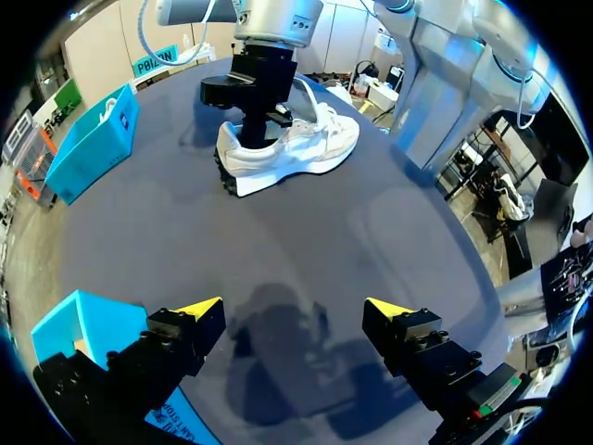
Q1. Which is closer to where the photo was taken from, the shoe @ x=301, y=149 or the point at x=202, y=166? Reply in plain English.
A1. I'd say the shoe @ x=301, y=149.

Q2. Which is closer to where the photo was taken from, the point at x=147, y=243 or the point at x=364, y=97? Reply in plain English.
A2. I'd say the point at x=147, y=243.

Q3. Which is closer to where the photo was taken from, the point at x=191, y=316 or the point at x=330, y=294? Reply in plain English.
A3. I'd say the point at x=191, y=316.

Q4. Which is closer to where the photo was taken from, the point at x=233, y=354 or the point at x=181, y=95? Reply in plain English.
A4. I'd say the point at x=233, y=354.

